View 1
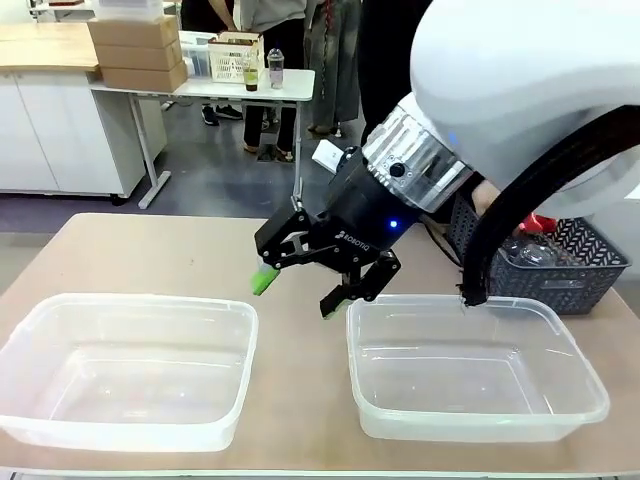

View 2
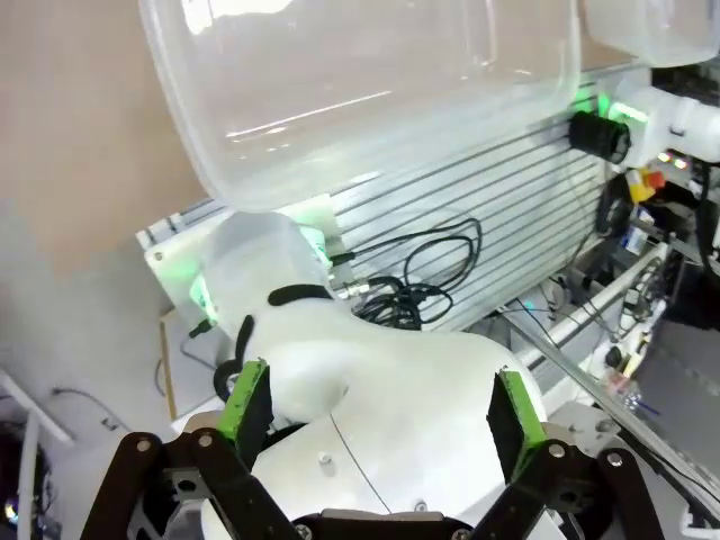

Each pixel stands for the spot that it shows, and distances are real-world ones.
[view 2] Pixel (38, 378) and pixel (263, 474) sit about 1.46 m from each other.
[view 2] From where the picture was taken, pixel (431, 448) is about 0.23 m away.
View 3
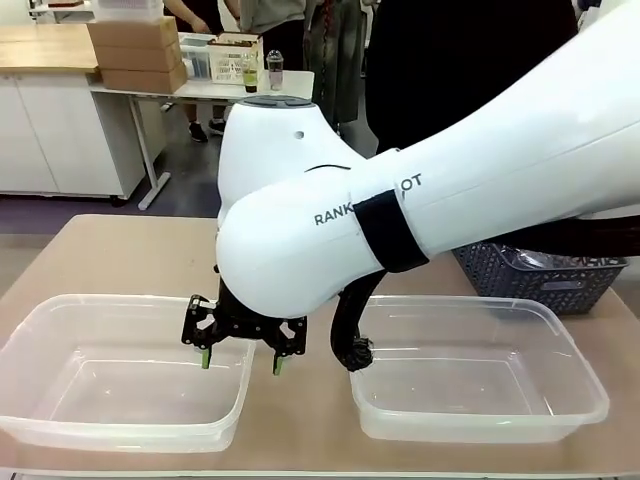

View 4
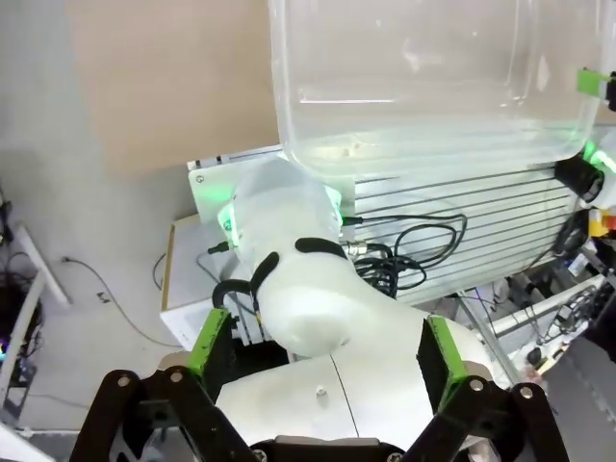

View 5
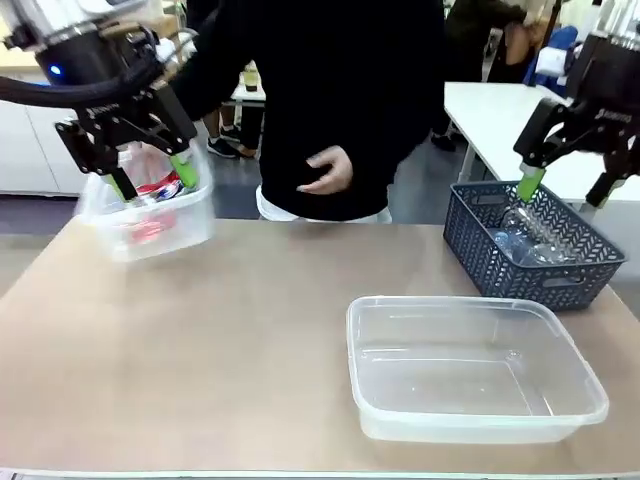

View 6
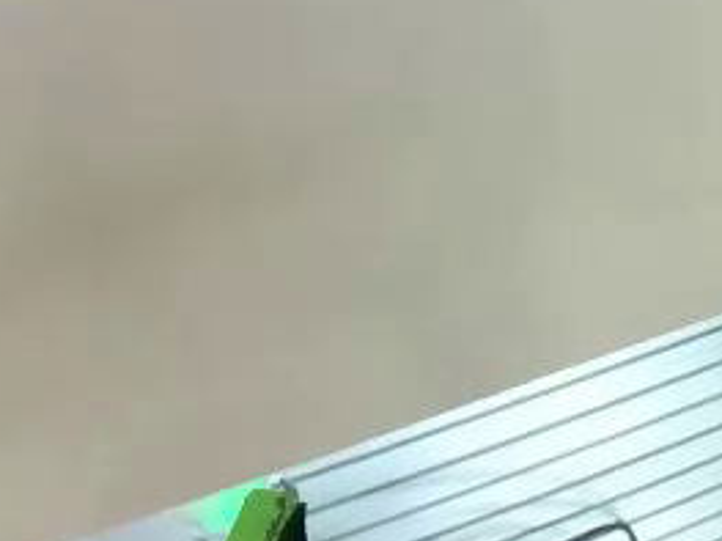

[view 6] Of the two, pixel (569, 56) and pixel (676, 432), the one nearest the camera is pixel (569, 56).
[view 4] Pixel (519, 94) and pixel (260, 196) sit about 0.35 m from each other.
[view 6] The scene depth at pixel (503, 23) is 0.42 m.
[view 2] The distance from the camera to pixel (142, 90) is 0.26 m.
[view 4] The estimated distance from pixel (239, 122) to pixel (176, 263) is 0.87 m.
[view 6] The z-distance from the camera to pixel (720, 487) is 0.75 m.
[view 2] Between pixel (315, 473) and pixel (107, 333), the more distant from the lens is pixel (107, 333).
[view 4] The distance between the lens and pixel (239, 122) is 0.30 m.
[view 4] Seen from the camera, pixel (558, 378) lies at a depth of 2.31 m.
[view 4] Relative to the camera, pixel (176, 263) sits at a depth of 1.08 m.
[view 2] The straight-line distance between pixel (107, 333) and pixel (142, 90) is 1.21 m.
